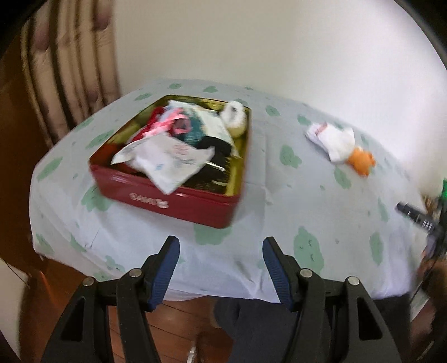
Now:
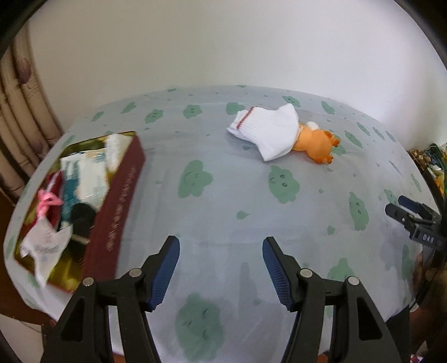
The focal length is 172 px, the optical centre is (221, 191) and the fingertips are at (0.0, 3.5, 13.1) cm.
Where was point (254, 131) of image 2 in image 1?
[328, 140]
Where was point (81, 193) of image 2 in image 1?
[208, 131]
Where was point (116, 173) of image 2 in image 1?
[242, 130]
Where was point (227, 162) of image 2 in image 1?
[308, 154]
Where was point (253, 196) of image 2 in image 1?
[327, 179]
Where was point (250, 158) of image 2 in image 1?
[322, 156]
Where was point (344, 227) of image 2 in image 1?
[376, 215]
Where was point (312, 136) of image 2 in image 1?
[360, 155]
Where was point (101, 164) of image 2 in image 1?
[218, 119]
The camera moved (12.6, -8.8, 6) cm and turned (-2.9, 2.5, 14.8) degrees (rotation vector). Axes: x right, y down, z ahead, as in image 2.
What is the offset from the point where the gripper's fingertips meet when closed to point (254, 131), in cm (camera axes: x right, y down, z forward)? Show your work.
Same point in image 1: (328, 140)
Lens distortion: too large to triangulate
Depth ≈ 23.9 cm
Right of the camera ≈ 4.9 cm
Down from the camera ≈ -8.9 cm
Offset = (right, down, depth) − fingertips = (4.9, -8.9, 23.9) − (0.0, 3.5, 13.1) = (4.9, -12.4, 10.8) cm
If I closed now, would that point be between the fingertips? no
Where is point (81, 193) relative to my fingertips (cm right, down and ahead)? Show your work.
Same point in image 1: (208, 131)
Lens distortion: too large to triangulate
Depth ≈ 16.4 cm
Right of the camera ≈ -17.7 cm
Down from the camera ≈ 0.3 cm
Offset = (right, down, depth) − fingertips = (-17.7, 0.3, 16.4) − (0.0, 3.5, 13.1) = (-17.7, -3.2, 3.3) cm
If I closed now, would that point be between the fingertips? no
